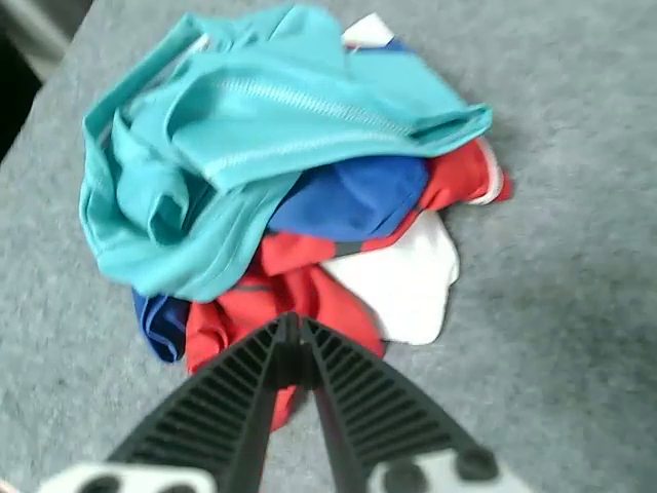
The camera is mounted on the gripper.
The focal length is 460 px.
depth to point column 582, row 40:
12.4 in
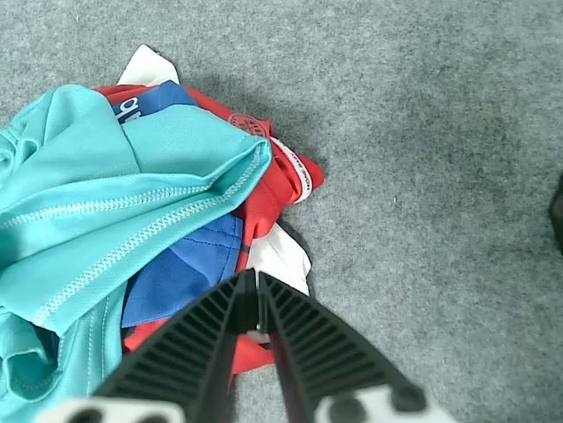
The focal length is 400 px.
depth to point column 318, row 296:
10.9 in
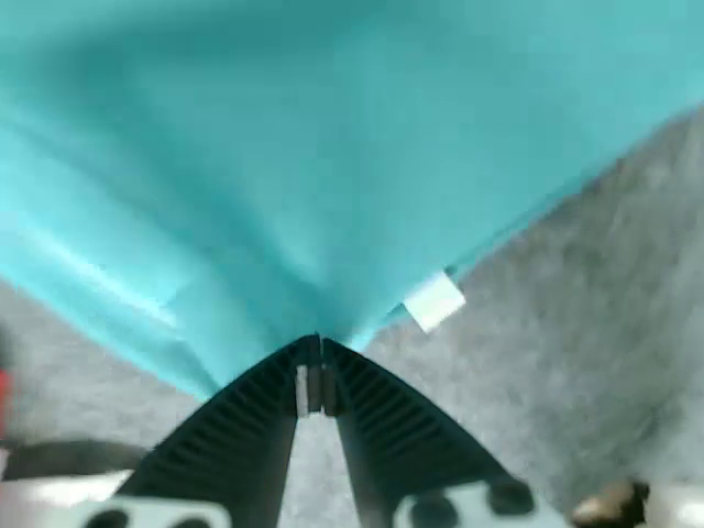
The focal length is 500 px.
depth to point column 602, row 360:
6.8 in
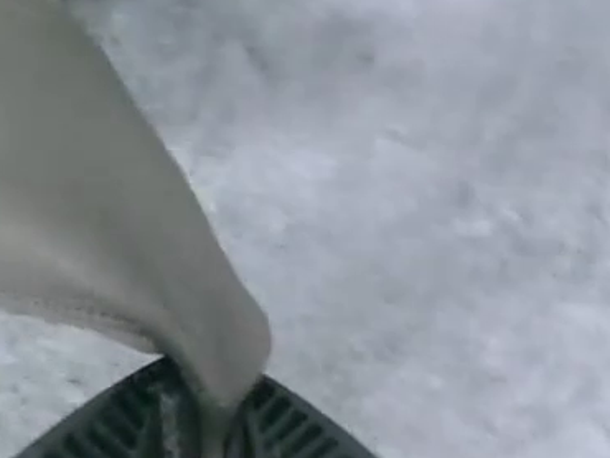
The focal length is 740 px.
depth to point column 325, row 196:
10.1 in
